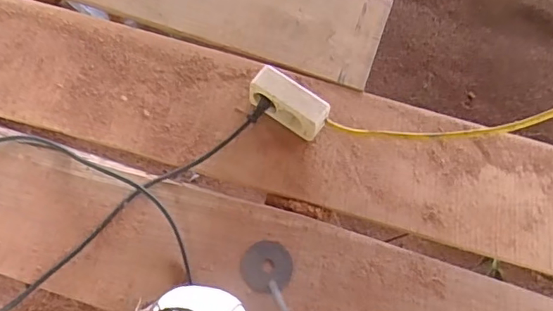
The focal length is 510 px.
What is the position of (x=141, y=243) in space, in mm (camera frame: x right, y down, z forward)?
(-167, 108, 623)

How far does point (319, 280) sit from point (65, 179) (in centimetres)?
34.9

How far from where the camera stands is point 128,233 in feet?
2.054

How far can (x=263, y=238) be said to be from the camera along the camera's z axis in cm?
64.8

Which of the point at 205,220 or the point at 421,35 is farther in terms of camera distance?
the point at 421,35

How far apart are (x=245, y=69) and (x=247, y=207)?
0.218 metres

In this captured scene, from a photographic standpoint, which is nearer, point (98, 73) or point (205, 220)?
point (205, 220)

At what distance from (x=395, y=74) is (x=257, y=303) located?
1526 millimetres

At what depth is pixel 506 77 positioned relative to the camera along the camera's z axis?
2.042 metres

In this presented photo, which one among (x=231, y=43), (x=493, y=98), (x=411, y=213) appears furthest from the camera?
(x=493, y=98)

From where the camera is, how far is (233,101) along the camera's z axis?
2.381ft

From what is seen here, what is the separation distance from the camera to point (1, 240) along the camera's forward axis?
2.011 feet

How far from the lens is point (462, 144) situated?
74.1cm

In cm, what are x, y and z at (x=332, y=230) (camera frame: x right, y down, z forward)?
(7.3, 9.8, 65.9)

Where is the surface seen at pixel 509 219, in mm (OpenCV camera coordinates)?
(322, 89, 698)

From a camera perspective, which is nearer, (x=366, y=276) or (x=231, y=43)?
(x=366, y=276)

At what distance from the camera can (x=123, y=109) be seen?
70.6 cm

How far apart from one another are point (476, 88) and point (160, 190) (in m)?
1.686

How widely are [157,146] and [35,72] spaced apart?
21.7cm

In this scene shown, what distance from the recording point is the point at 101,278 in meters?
0.602

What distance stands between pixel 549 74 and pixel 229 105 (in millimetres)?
1792

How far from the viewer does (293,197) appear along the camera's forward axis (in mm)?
676

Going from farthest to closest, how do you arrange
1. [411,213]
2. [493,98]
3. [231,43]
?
[493,98]
[231,43]
[411,213]
